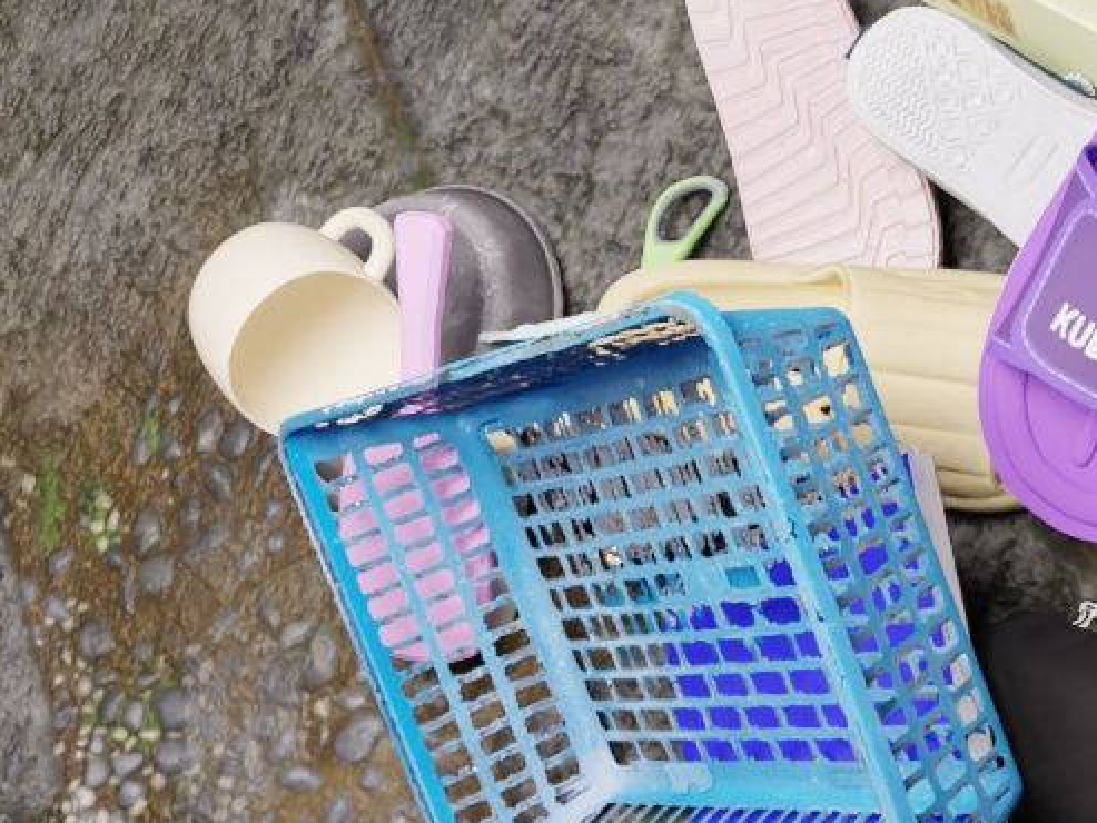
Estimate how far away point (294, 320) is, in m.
1.007
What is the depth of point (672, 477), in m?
0.984
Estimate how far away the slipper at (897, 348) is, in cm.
93.9
